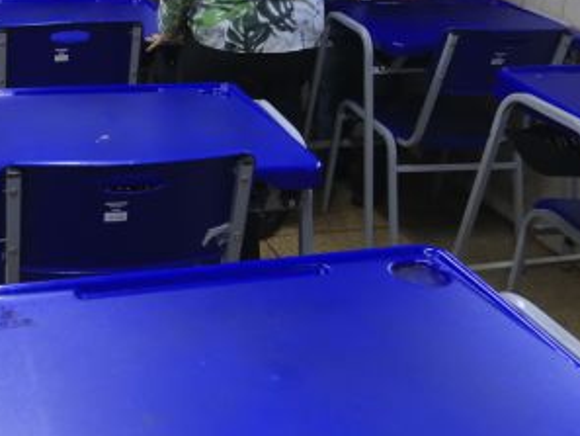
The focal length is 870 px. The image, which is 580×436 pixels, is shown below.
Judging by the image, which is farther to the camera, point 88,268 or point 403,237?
point 403,237

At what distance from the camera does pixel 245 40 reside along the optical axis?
204 cm

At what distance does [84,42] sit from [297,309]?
1.42m

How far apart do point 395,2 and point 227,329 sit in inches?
85.6

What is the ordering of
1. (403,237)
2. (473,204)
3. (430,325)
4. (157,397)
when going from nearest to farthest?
(157,397)
(430,325)
(473,204)
(403,237)

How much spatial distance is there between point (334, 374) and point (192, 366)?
143 millimetres

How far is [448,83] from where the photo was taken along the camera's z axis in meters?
2.60

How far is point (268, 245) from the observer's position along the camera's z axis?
2.95m

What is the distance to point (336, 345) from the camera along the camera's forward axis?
3.20 ft

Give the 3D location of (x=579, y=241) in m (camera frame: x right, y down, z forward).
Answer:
(0.61, 0.04, 2.08)

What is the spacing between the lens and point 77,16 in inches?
95.6

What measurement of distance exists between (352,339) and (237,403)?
0.59 ft

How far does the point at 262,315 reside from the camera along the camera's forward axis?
39.8 inches

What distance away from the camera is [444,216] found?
3412 millimetres

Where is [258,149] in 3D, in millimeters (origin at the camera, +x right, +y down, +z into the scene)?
(-57, -121, 1544)

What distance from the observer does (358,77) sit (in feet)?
9.84

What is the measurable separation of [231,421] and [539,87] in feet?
4.78

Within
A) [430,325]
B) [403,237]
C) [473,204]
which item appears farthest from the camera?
[403,237]

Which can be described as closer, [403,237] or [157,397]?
[157,397]

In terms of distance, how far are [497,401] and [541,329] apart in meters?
0.18

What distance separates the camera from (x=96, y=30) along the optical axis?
221 cm

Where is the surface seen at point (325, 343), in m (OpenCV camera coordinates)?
(0.03, 0.13, 0.98)
